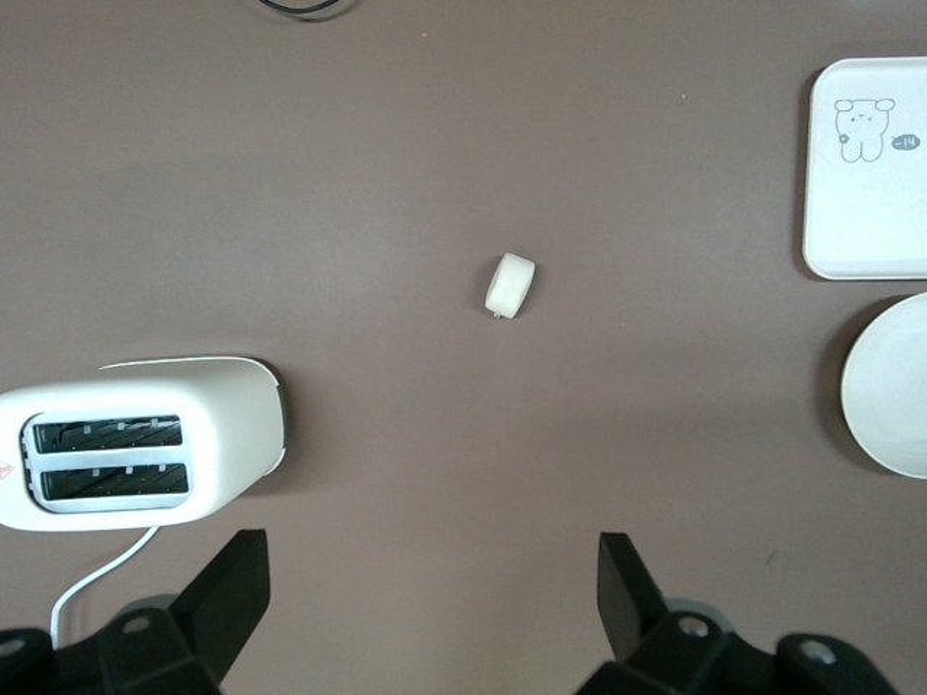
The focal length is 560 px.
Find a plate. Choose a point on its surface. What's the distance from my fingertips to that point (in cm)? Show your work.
Where the fingertips would meet: pixel (432, 565), depth ≈ 16.4 cm
Plate: pixel (884, 391), depth ≈ 58.9 cm
Forward = object depth - fingertip depth = 58.9 - 16.4 = 42.5 cm
Right of the fingertips ≈ 45.1 cm
Down from the fingertips ≈ -2.2 cm
Straight-line distance = sqrt(forward^2 + right^2 + down^2) = sqrt(42.5^2 + 45.1^2 + (-2.2)^2) = 62.0 cm
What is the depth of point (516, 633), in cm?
64.4
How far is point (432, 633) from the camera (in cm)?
64.7
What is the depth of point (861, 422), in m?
0.58
